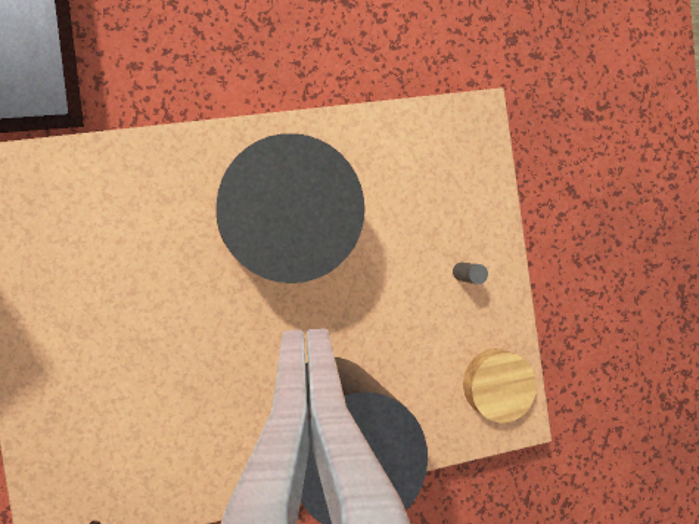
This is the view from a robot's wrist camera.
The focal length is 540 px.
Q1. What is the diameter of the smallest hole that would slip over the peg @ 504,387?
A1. about 3 cm

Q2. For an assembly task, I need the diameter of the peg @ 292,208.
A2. about 5 cm

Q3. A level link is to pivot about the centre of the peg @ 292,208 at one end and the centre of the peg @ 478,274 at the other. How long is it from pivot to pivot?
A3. about 8 cm

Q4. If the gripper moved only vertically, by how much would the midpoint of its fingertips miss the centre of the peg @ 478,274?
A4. about 8 cm

